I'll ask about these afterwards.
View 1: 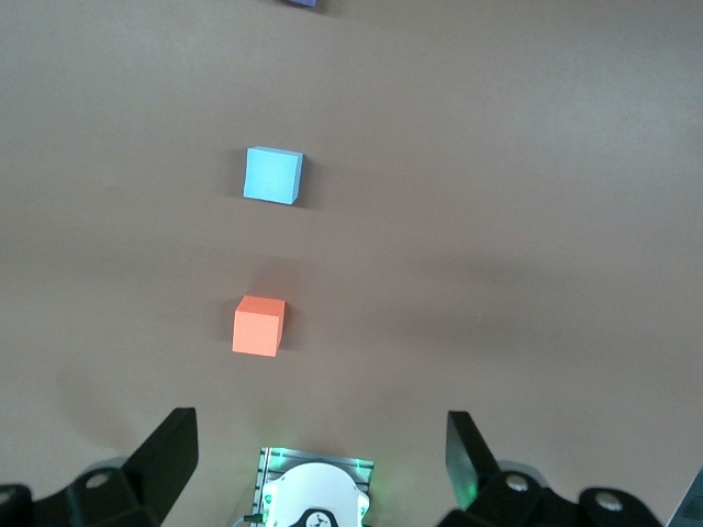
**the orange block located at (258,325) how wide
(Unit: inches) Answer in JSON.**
{"answer_in": 2.6}

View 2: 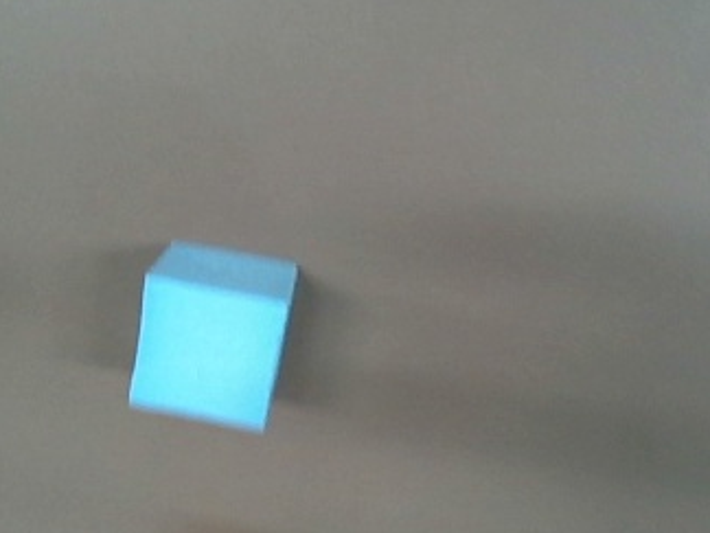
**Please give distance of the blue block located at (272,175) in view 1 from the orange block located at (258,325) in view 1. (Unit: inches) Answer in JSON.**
{"answer_in": 8.0}

